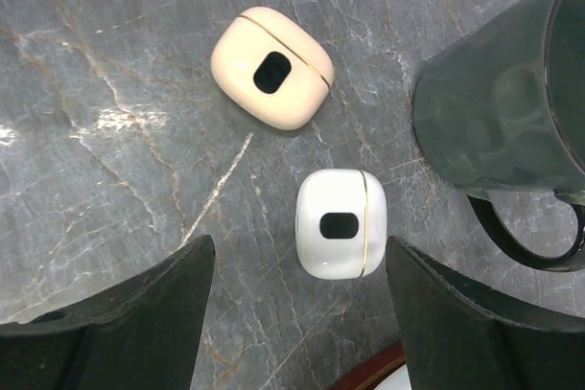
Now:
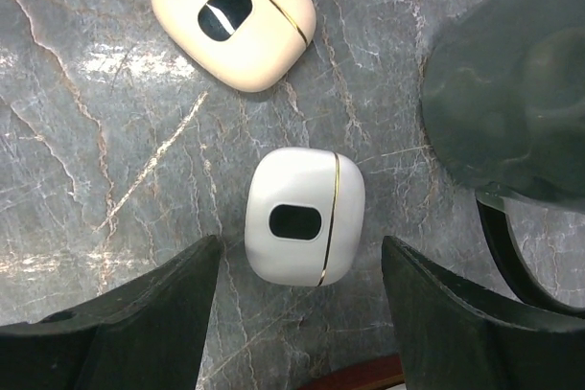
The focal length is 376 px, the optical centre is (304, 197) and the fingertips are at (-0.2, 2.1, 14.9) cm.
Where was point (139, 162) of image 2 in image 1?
[204, 194]
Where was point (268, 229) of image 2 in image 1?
[318, 234]
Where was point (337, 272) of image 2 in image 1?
[373, 263]
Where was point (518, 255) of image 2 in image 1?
[506, 230]
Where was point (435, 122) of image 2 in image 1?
[430, 137]
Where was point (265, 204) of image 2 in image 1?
[313, 215]
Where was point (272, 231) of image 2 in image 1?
[323, 235]
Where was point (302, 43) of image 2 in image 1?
[326, 89]
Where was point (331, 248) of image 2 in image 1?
[367, 243]
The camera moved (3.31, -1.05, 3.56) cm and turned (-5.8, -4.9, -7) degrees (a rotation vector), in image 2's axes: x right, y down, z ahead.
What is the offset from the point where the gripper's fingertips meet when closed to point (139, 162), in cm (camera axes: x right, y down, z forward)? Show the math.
Same point in image 1: (204, 194)
Lens distortion: small
Without the rotation = (204, 194) rotated by (5.8, 4.9, 7) degrees = (240, 146)
Disparity in x = 240 − 139 = 101 px
Pixels from centre = 240 − 304 = -64 px
Depth = (focal length × move right − pixels from centre × move ahead) / disparity = (376 × 3.31 − (-64) × 3.56) / 101 = (1244.56 − (-227.84)) / 101 = 1472.4 / 101 = 14.6 cm
Right of the camera = (x − centre x) × depth / focal length = (139 − 304) × 14.6 / 376 = -6.4 cm
Down from the camera = (y − centre y) × depth / focal length = (162 − 197) × 14.6 / 376 = -1.4 cm
Offset = (right, down, depth) − fingertips = (-6.4, -1.4, 14.6) − (-0.2, 2.1, 14.9) = (-6.2, -3.5, -0.3) cm
Between the fingers? no
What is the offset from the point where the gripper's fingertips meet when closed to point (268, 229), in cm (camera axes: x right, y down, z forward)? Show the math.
Same point in image 1: (318, 234)
Lens distortion: small
Without the rotation = (318, 234) rotated by (5.8, 4.9, 7) degrees = (348, 199)
Disparity in x = 348 − 268 = 80 px
Pixels from centre = 348 − 304 = 44 px
Depth = (focal length × move right − pixels from centre × move ahead) / disparity = (376 × 3.31 − 44 × 3.56) / 80 = (1244.56 − 156.64) / 80 = 1087.92 / 80 = 13.6 cm
Right of the camera = (x − centre x) × depth / focal length = (268 − 304) × 13.6 / 376 = -1.3 cm
Down from the camera = (y − centre y) × depth / focal length = (229 − 197) × 13.6 / 376 = 1.2 cm
Offset = (right, down, depth) − fingertips = (-1.3, 1.2, 13.6) − (-0.2, 2.1, 14.9) = (-1.1, -0.9, -1.3) cm
Between the fingers? maybe
